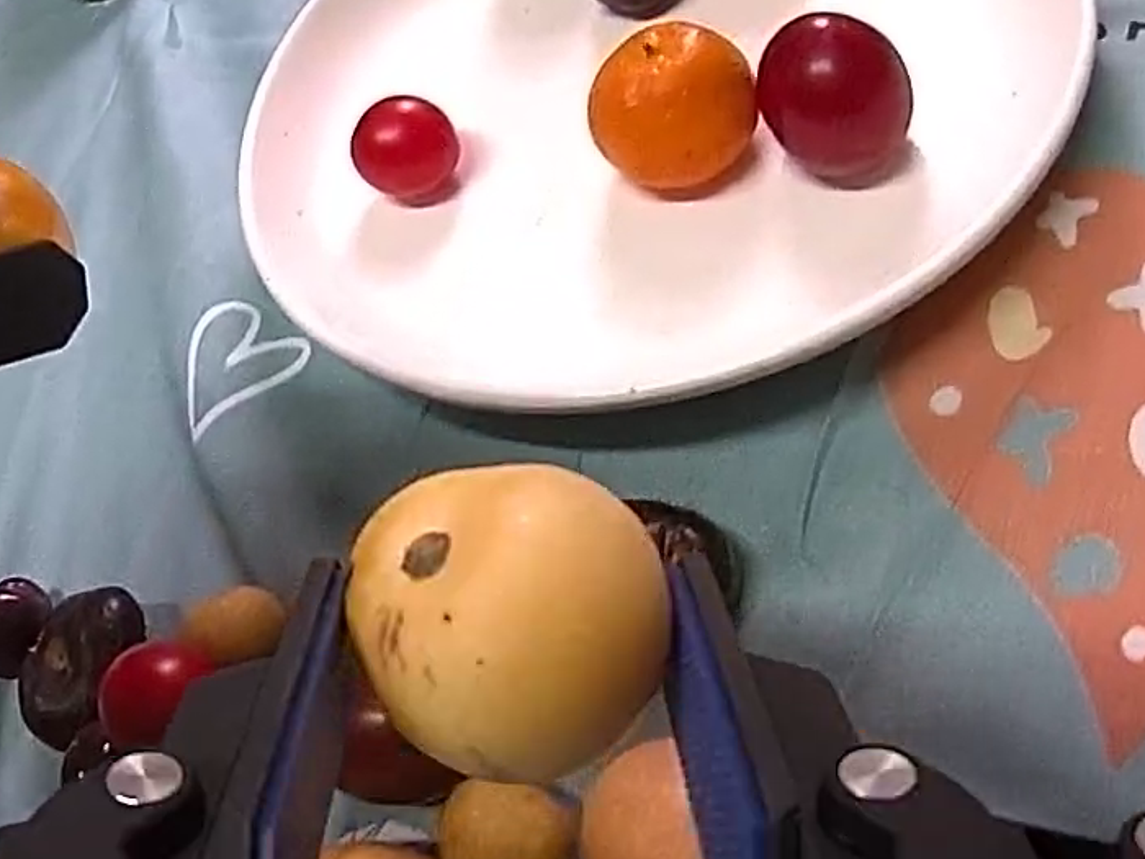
Query: To get the dark brown fruit at <97, 625> out of the picture by the longest sideways route, do I slide it right or left?
Result: right
Query: If this image were projected onto a thin translucent screen, which side of the yellow fruit at <506, 596> would the dark brown fruit at <97, 625> seem to be on, left or right, to someone standing behind the screen?
Result: right
Query: Suppose a person claims the dark brown fruit at <97, 625> is closer to the lens than the yellow fruit at <506, 596>. Is that person wrong or right?
Result: wrong
